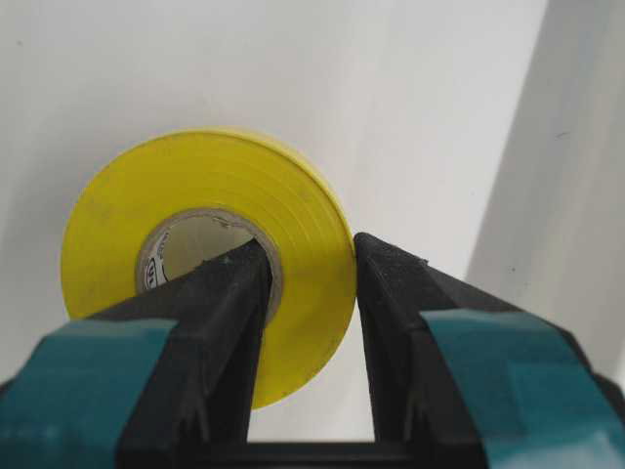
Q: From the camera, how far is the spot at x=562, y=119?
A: 18.5 cm
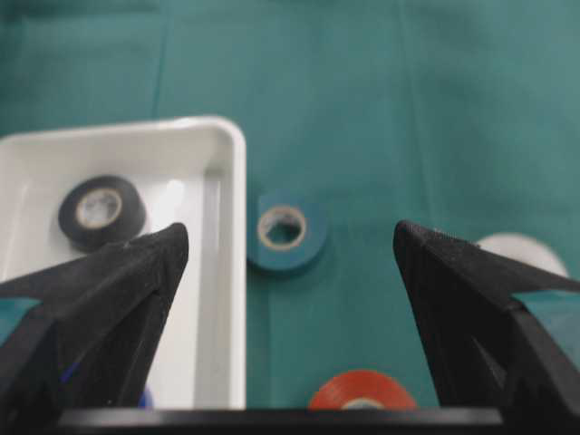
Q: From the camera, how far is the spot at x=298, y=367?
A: 40.8 cm
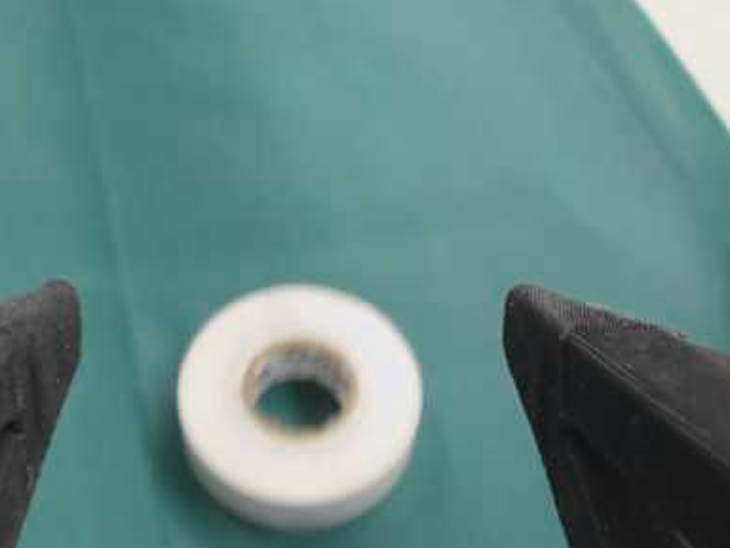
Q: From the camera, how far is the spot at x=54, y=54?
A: 48.1 cm
